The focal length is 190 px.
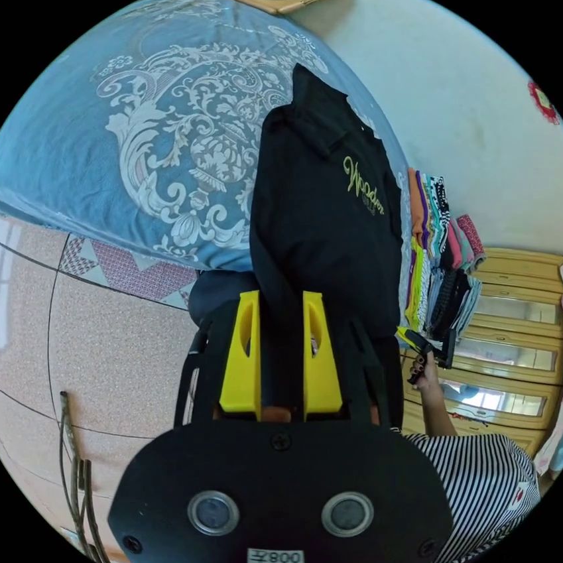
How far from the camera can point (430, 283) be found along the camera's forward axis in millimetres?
1359

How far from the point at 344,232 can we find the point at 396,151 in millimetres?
1060

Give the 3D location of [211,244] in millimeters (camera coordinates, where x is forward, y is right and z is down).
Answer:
(260, -103, -56)

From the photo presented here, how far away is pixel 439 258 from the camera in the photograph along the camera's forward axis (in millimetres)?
1336

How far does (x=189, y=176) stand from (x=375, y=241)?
1.930ft

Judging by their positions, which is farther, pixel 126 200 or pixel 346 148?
pixel 346 148

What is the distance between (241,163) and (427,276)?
130.3 centimetres

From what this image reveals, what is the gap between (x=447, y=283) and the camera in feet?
4.096

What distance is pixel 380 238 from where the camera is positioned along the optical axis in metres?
0.632

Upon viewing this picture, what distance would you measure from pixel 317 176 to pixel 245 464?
487mm

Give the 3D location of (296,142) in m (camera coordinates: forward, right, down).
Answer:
(0.352, 0.032, -0.309)

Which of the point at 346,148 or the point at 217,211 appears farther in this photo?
the point at 346,148

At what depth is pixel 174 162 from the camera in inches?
8.03

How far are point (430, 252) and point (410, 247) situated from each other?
1.286 ft

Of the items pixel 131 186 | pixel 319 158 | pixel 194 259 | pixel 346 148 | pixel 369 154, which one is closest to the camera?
pixel 131 186

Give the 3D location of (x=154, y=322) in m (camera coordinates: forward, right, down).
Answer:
(0.779, -0.626, 0.190)

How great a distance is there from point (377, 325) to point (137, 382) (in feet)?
3.869

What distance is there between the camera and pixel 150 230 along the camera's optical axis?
0.216 metres

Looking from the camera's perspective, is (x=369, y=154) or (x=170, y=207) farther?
(x=369, y=154)

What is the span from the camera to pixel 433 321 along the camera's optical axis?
4.112ft

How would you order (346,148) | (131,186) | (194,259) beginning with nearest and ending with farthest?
(131,186), (194,259), (346,148)

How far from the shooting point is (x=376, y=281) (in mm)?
590

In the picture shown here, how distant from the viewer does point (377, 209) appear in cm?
62.1
